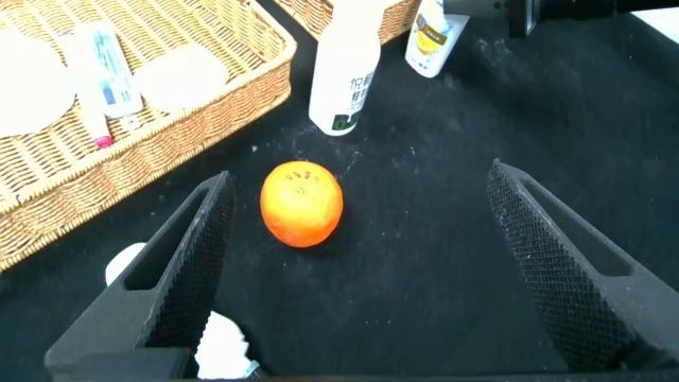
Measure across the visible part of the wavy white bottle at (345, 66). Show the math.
True span ≈ 5.6 cm
Edge pixels: (316, 61), (374, 71)
Apparent span = √((374 - 316)² + (71 - 61)²) = 59 px
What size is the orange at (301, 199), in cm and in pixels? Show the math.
True span ≈ 7.2 cm
Edge pixels: (301, 161), (301, 246)
Apparent span = 246 - 161 = 85 px
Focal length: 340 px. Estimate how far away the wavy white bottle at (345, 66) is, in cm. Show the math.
Depth = focal length · true span / apparent span = 340 · 5.6 / 59 = 32.3 cm
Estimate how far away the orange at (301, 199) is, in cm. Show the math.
Depth = focal length · true span / apparent span = 340 · 7.2 / 85 = 28.8 cm
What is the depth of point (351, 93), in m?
0.332
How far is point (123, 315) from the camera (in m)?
0.069
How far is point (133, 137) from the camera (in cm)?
27.8
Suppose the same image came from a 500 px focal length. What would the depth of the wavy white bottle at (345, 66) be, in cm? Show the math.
Depth = focal length · true span / apparent span = 500 · 5.6 / 59 = 47.5 cm
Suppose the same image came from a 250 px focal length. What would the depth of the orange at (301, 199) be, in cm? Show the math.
Depth = focal length · true span / apparent span = 250 · 7.2 / 85 = 21.2 cm
